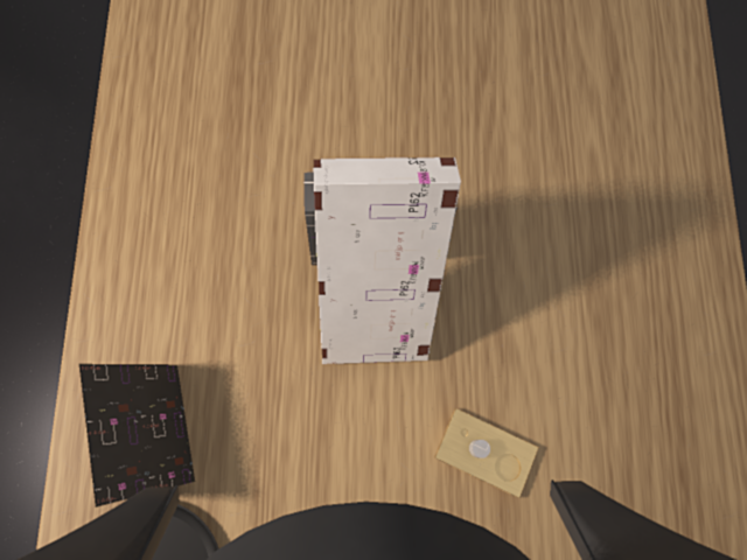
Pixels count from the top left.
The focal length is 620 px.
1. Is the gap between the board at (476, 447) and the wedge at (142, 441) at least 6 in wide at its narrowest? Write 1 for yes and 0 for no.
1
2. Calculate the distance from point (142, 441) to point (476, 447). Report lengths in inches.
13 in
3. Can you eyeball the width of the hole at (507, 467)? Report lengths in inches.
1 in
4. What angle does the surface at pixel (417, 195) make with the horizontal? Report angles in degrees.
64 degrees
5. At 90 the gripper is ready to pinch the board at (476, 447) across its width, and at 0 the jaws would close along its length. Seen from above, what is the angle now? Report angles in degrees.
26 degrees
